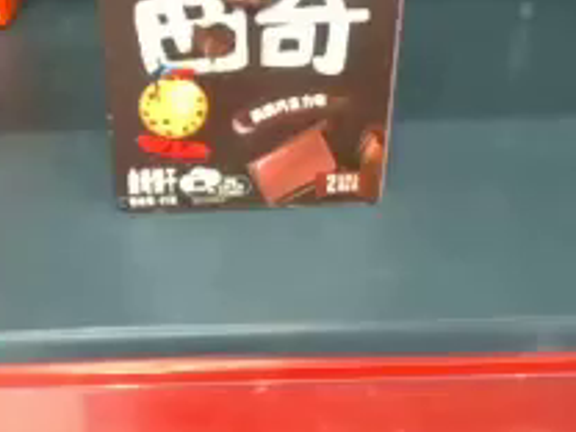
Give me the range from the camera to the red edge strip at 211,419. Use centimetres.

23.9 cm

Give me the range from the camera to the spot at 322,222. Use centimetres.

29.5 cm

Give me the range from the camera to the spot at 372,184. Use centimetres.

30.1 cm

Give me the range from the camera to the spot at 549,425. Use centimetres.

24.7 cm

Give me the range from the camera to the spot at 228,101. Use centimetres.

27.8 cm

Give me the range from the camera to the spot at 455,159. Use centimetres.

33.5 cm

